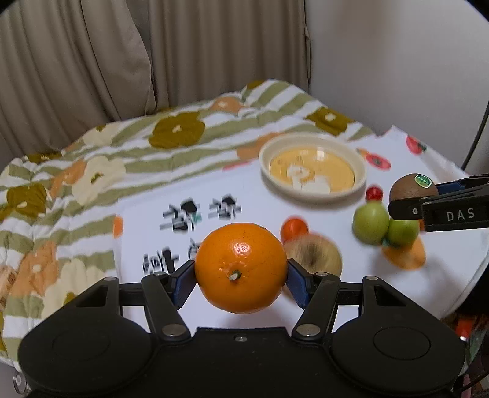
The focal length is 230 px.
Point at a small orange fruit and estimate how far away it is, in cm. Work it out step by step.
Position in the image: (293, 228)
Edge pixels: (280, 233), (306, 222)
Size in the image = √((306 − 280)² + (233 − 222)²) = 28 px
Physical size ≈ 3.7 cm
Depth = focal length × physical size / size in the image = 230 × 3.7 / 28 = 30.4 cm
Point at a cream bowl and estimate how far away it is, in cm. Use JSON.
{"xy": [361, 165], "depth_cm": 36.9}
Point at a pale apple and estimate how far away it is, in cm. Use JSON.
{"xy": [321, 256], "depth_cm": 22.1}
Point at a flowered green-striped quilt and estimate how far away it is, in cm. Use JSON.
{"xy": [92, 171], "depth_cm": 79.1}
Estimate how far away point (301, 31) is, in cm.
106.3
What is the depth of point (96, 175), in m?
0.779
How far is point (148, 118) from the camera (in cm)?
100.7
